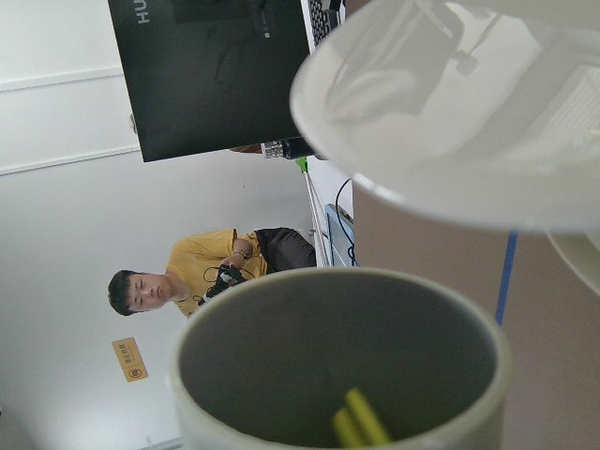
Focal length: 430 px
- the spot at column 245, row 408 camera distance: 0.14 m.
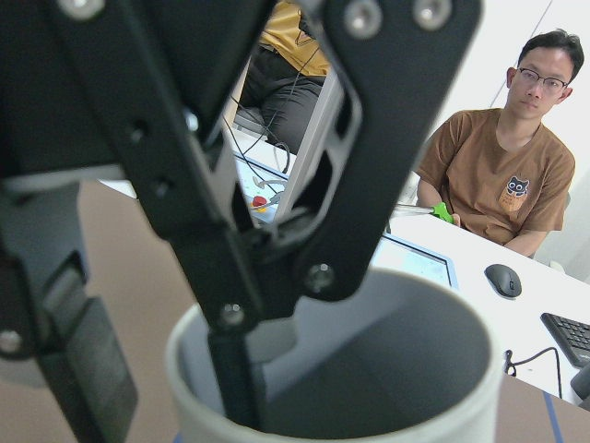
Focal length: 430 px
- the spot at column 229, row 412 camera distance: 0.11 m.
